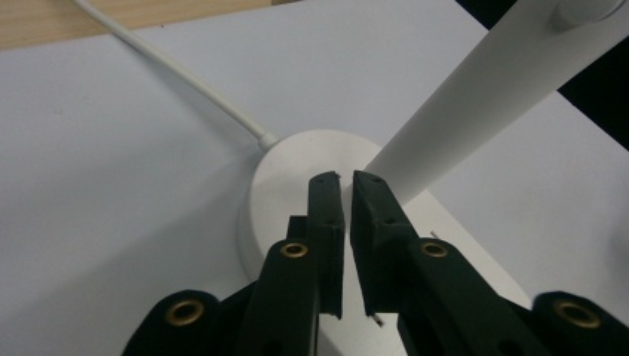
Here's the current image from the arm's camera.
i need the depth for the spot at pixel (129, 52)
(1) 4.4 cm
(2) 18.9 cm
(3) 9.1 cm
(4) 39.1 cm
2
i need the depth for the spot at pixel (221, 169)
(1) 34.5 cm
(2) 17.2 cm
2
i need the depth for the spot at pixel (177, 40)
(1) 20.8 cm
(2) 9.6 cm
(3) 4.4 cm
1
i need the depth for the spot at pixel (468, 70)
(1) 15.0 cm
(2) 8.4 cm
2
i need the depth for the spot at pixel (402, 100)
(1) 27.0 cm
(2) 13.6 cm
1
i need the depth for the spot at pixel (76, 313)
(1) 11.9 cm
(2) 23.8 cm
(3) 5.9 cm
1
